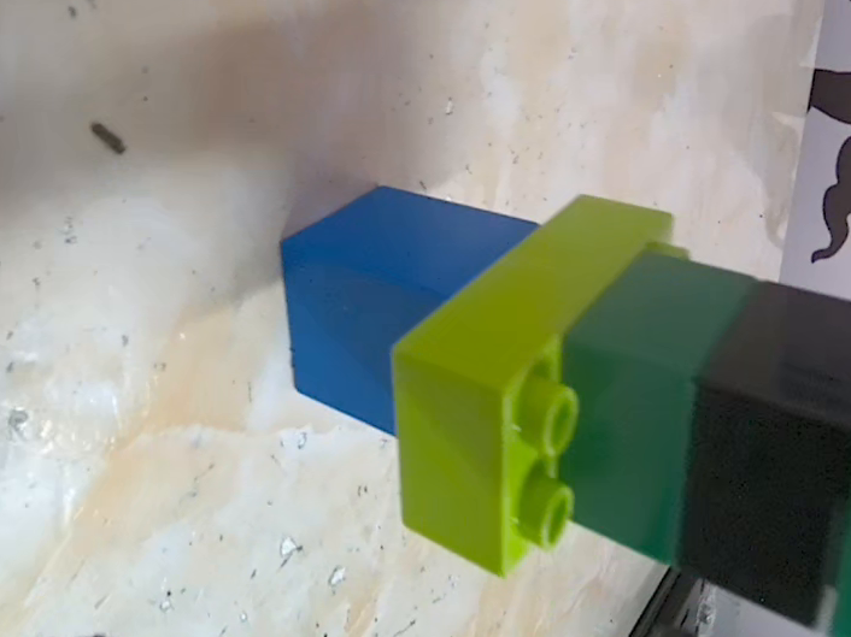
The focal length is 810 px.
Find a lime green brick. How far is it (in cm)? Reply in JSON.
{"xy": [487, 410], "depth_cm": 10.9}
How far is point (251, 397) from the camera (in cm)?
15.2
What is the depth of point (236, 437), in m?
0.150
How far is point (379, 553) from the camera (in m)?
0.203
